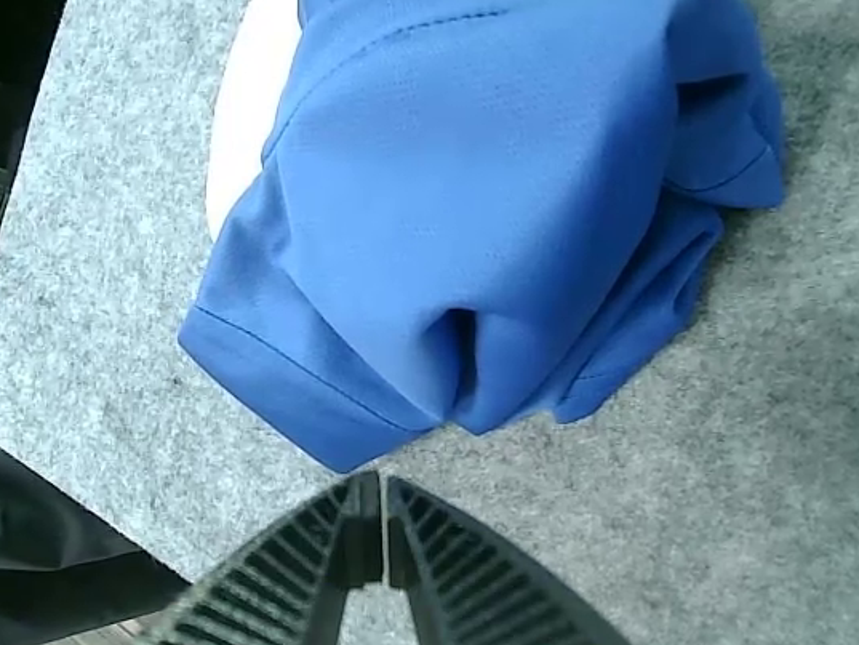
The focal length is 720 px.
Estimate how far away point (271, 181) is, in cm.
20.5
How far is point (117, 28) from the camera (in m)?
0.366
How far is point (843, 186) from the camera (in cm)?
21.2
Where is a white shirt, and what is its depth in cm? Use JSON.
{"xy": [250, 96], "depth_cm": 22.0}
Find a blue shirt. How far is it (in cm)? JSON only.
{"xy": [504, 194], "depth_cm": 14.7}
